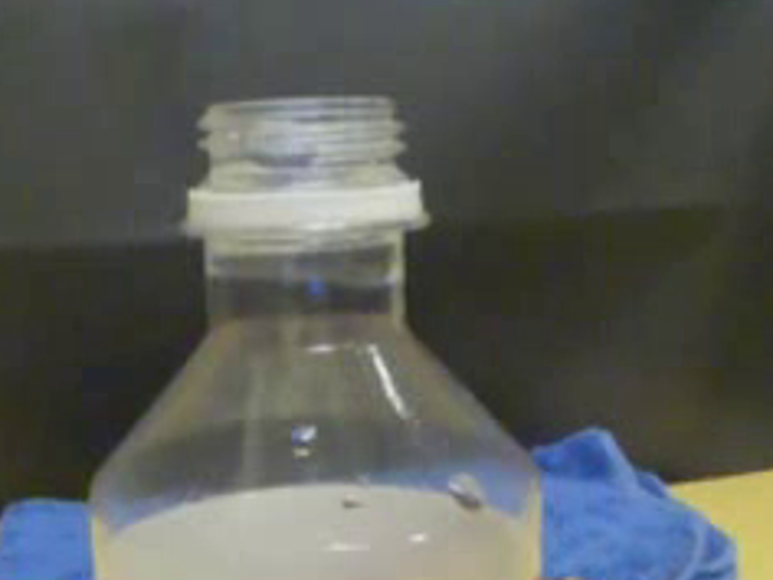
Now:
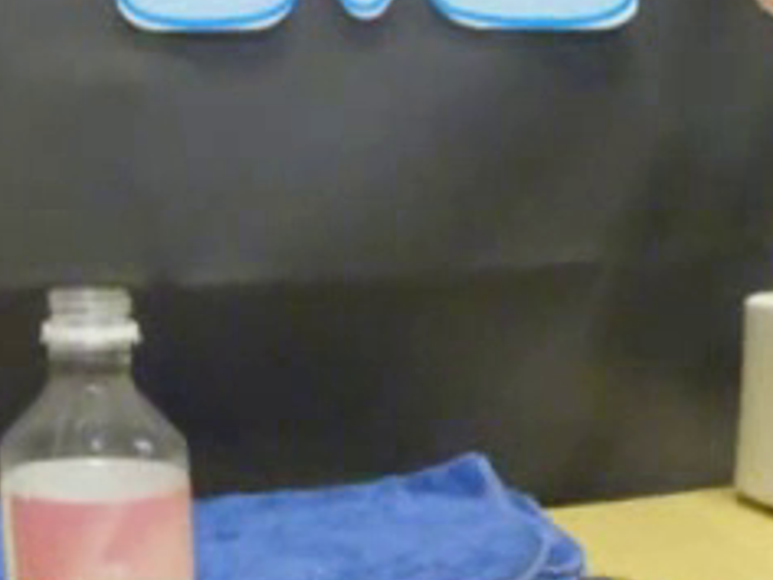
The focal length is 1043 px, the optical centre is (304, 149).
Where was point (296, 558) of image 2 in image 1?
hidden
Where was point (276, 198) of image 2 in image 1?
hidden
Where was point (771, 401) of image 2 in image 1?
out of view
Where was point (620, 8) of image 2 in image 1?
out of view
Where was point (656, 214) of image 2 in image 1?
out of view
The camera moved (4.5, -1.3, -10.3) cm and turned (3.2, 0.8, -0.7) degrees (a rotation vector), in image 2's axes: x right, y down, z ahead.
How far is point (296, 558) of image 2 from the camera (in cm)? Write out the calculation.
Match in image 1: hidden, so can't triangulate
Depth by eye ≈ 54.5 cm
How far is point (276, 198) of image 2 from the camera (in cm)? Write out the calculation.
Match in image 1: hidden, so can't triangulate
Depth by eye ≈ 69.3 cm
